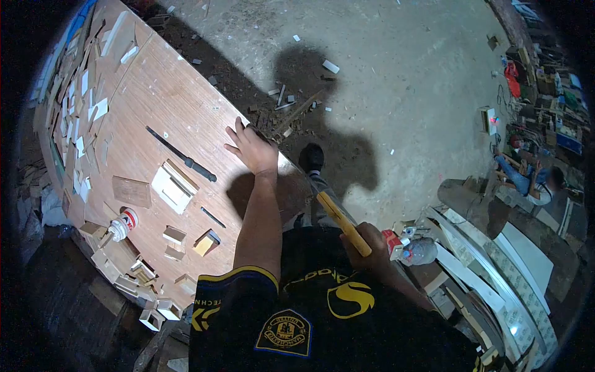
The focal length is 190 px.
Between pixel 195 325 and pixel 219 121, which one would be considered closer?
pixel 195 325

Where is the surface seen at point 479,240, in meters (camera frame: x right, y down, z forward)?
(1.919, 0.535, 1.423)

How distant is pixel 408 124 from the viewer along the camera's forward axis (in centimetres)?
131.7

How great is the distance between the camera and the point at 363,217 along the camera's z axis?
5.065 feet

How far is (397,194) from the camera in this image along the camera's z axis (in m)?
1.545

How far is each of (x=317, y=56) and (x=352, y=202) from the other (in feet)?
3.661

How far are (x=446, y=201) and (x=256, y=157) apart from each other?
198.5 centimetres

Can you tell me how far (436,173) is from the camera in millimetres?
1541

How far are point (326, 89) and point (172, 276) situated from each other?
54.23 inches

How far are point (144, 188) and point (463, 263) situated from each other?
258.6 centimetres

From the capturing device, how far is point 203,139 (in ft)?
1.525

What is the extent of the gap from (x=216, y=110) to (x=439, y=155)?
1.814m

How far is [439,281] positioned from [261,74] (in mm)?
2635

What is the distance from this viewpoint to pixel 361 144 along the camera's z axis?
4.328 feet

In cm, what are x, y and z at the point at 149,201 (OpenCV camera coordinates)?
(-55.9, 3.0, 49.9)

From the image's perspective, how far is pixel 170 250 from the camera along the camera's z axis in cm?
55.8

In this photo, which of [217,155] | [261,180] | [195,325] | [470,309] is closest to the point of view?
[195,325]

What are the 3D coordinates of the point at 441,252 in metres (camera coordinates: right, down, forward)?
(1.471, 0.663, 1.657)

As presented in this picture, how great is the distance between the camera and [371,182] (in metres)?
1.453

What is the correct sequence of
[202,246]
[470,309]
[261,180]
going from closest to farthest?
[261,180]
[202,246]
[470,309]

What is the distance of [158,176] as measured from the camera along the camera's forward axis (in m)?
0.442

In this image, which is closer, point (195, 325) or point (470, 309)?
point (195, 325)

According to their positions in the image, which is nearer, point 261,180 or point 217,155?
point 261,180
